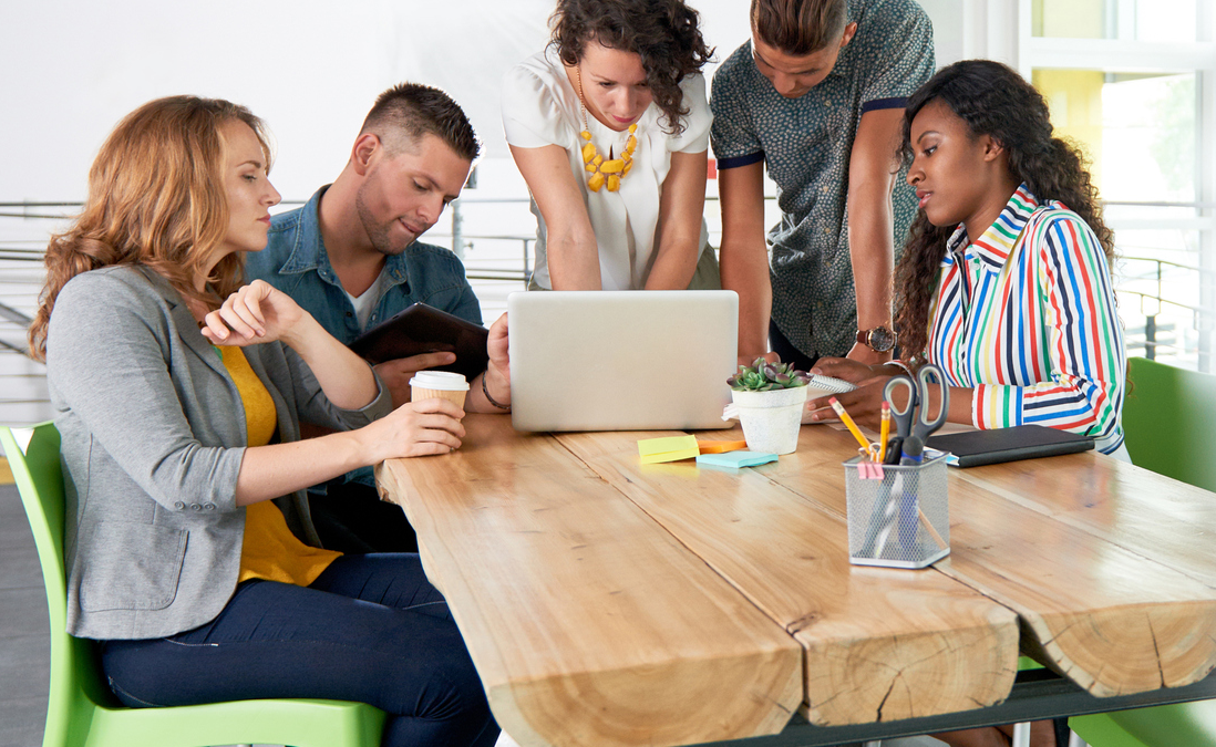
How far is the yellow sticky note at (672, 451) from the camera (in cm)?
122.7
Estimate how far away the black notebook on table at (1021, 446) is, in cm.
119.0
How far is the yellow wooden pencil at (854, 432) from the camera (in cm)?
90.5
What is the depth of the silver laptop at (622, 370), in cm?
136.9
